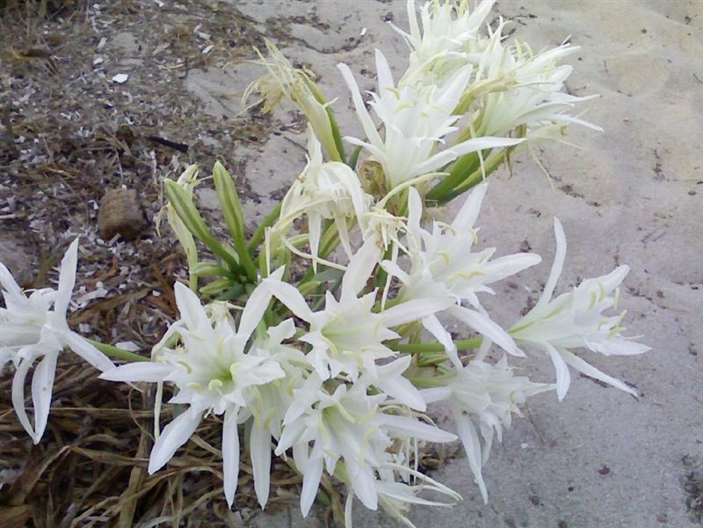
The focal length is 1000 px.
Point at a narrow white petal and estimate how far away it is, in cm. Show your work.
Pixel: (230, 454)
Endpoints: (230, 407), (230, 507)
Span in the image = 507 - 407 = 100 px
Physical span ≈ 6.1 cm
Depth = focal length * physical span / span in the image = 1000 * 6.1 / 100 = 61.0 cm
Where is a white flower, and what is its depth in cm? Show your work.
Pixel: (215, 381)
Endpoints: (194, 293), (229, 504)
Span in the image = sqrt((229 - 194)^2 + (504 - 293)^2) = 214 px
Physical span ≈ 13.0 cm
Depth = focal length * physical span / span in the image = 1000 * 13.0 / 214 = 60.7 cm
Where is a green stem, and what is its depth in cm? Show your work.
Pixel: (437, 346)
Endpoints: (391, 348), (481, 341)
Span in the image = sqrt((481 - 391)^2 + (348 - 341)^2) = 90 px
Physical span ≈ 6.1 cm
Depth = focal length * physical span / span in the image = 1000 * 6.1 / 90 = 67.8 cm
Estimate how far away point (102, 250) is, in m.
0.972
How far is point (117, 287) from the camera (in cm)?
93.3
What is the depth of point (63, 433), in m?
0.792
